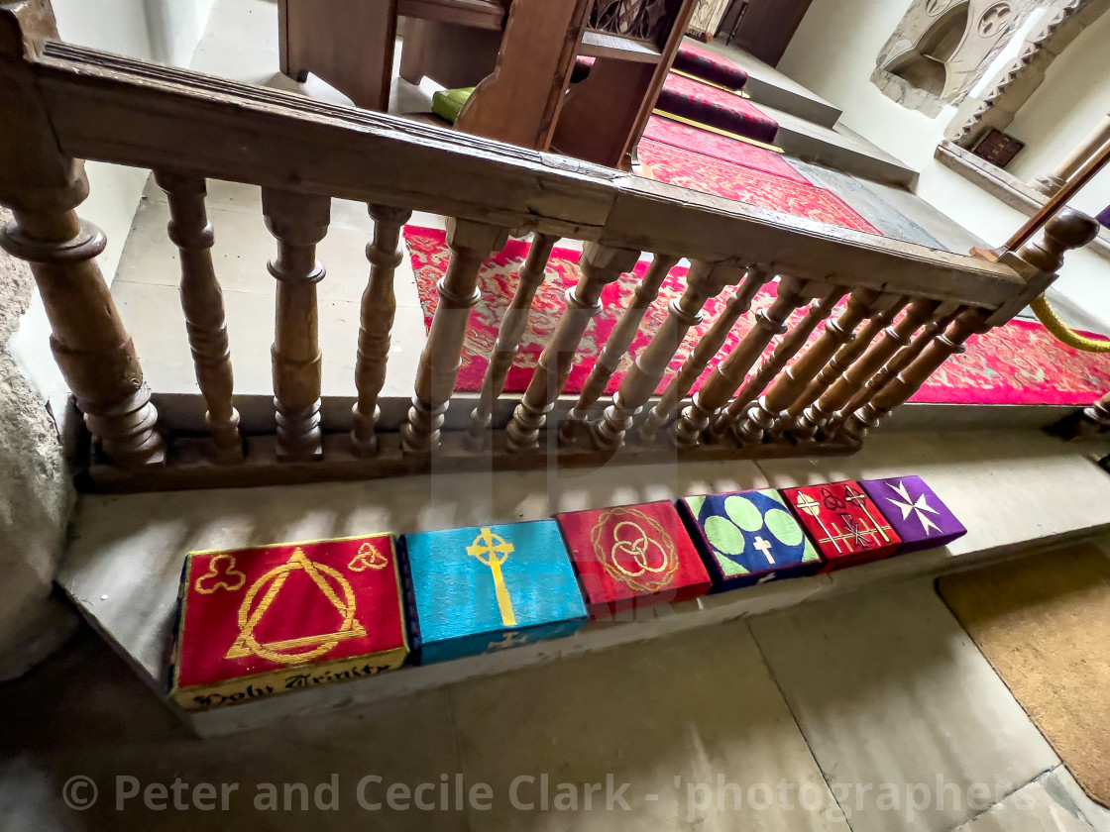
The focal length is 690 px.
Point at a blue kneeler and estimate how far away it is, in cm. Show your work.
Position in the image: (488, 589)
Edges: (407, 598), (576, 580)
Size in the image = sqrt((576 - 407)^2 + (598 - 580)^2) = 170 px
Actual size: about 34.9 cm
Depth = focal length * actual size / size in the image = 690 * 34.9 / 170 = 141.7 cm
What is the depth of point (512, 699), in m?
1.599
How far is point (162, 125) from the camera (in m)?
0.939
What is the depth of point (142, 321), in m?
1.518
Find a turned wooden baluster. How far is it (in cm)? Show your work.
Position in the image: (203, 308)
Edges: (178, 173), (230, 462)
Size in the image = sqrt((230 - 178)^2 + (462 - 173)^2) = 294 px
Actual size: about 50.2 cm
Depth = focal length * actual size / size in the image = 690 * 50.2 / 294 = 117.8 cm
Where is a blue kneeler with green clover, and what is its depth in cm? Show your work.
Position in the image: (748, 538)
Edges: (678, 510), (821, 564)
Size in the image = sqrt((821 - 678)^2 + (564 - 510)^2) = 153 px
Actual size: about 38.4 cm
Depth = focal length * actual size / size in the image = 690 * 38.4 / 153 = 173.2 cm
